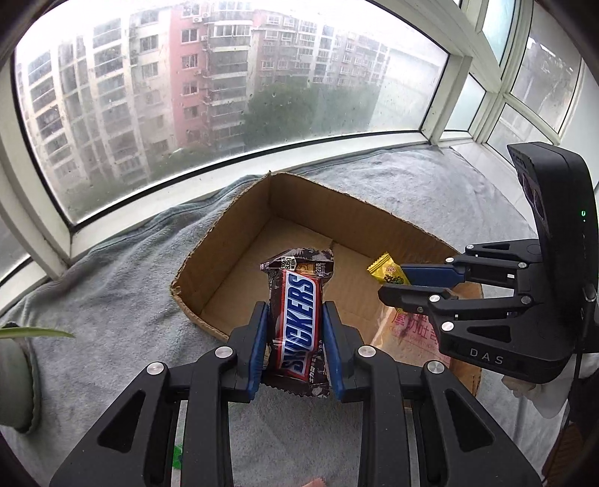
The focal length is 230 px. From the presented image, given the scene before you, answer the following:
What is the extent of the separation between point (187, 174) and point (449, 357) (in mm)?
360

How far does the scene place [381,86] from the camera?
1.146ft

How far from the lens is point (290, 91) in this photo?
0.27 m

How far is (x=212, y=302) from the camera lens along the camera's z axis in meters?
0.20

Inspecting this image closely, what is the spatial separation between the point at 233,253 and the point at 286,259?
0.11m

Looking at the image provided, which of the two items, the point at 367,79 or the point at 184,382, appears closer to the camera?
the point at 184,382

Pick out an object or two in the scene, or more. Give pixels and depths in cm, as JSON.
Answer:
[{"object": "yellow packet", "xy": [386, 272], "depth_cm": 17.0}, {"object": "open cardboard box", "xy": [225, 240], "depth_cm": 19.8}]

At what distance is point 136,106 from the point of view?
166 millimetres

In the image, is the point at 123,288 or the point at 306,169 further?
the point at 306,169

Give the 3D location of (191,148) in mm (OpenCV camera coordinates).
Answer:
(-132, -128, 252)

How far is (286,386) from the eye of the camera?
0.290ft

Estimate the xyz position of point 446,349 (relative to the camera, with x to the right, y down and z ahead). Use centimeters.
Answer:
(7.9, 5.2, 9.2)

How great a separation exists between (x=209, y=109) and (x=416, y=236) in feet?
0.92

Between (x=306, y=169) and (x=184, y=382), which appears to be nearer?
(x=184, y=382)

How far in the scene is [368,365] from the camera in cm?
6.8

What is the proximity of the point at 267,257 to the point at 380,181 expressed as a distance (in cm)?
25.3

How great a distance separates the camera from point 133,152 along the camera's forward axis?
7.95 inches

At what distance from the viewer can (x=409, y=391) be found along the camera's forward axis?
61 millimetres
